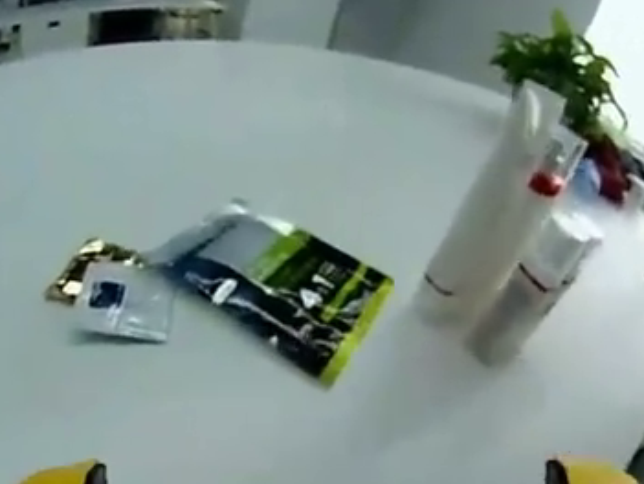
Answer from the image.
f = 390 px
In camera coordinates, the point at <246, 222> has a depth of thirty-two centimetres.
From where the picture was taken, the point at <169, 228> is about thirty centimetres away.
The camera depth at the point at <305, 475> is seventeen centimetres.
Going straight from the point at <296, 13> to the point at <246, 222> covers two hundred seventy-two centimetres.
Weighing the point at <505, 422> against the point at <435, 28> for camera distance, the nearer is the point at <505, 422>.
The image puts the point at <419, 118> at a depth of seventy-three centimetres.
